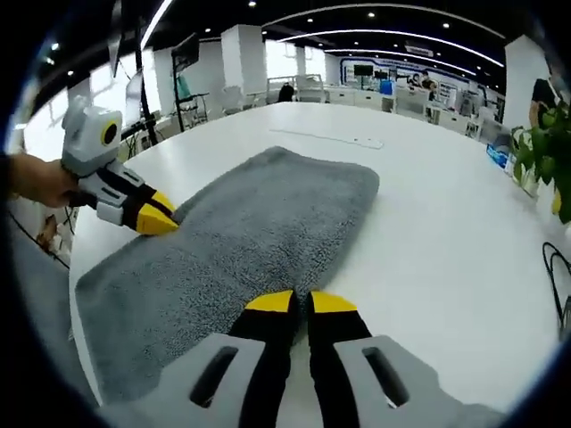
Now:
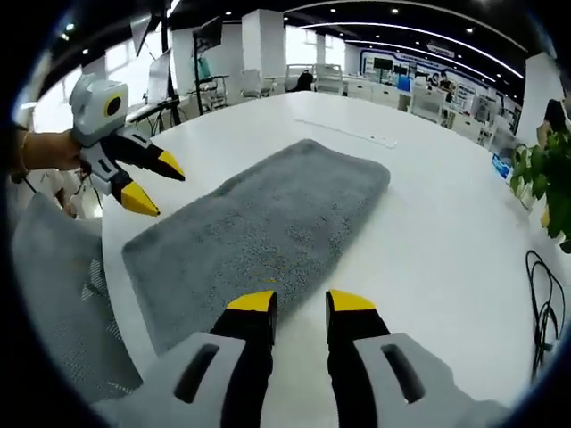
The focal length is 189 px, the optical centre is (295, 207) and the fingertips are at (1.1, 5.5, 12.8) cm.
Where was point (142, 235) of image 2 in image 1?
[95, 270]
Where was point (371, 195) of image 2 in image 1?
[359, 199]
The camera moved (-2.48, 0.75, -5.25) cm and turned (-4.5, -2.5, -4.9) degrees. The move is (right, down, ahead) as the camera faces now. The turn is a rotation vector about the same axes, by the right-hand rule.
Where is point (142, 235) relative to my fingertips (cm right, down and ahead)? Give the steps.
Same point in image 1: (95, 270)
Lens distortion: too large to triangulate
Depth by eye ~ 17.8 cm
Right of the camera ~ -19.3 cm
Down from the camera ~ 3.6 cm
Offset = (right, down, depth) - fingertips = (-19.3, 3.6, 17.8) - (1.1, 5.5, 12.8) = (-20.4, -1.9, 5.0) cm
Would closing now pinch that exact spot? no
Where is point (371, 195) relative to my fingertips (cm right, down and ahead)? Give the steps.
Same point in image 1: (359, 199)
Lens distortion: small
Corrected for the turn = (359, 199) rotated by (4.5, 2.5, 4.9) degrees = (370, 190)
Disparity in y = 190 - 195 = -5 px, too small to triangulate
Depth by eye ~ 23.6 cm
Right of the camera ~ 10.1 cm
Down from the camera ~ -1.6 cm
Offset = (right, down, depth) - fingertips = (10.1, -1.6, 23.6) - (1.1, 5.5, 12.8) = (9.0, -7.1, 10.8) cm
Would closing now pinch that exact spot? no
